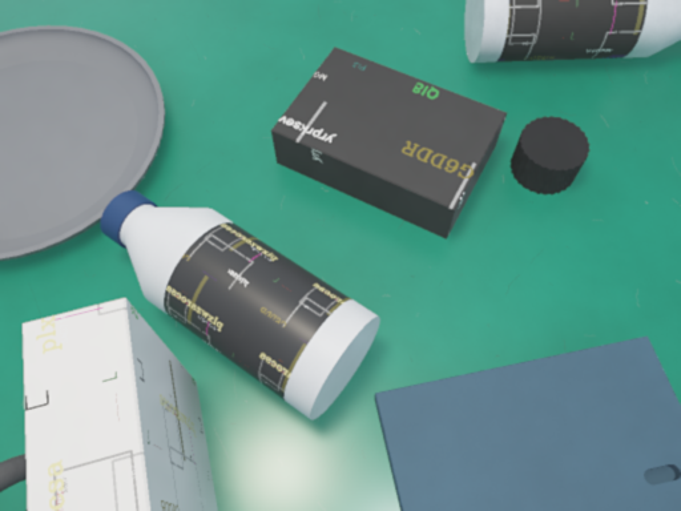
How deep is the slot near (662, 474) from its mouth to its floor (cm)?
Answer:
about 0.6 centimeters
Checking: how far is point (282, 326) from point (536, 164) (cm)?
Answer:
about 18.3 centimeters
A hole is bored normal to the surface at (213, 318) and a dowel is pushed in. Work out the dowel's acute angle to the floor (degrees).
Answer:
about 42°
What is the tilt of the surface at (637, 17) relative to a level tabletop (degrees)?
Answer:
about 57°
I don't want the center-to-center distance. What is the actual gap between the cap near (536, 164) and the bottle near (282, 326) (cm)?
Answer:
about 13.8 centimeters
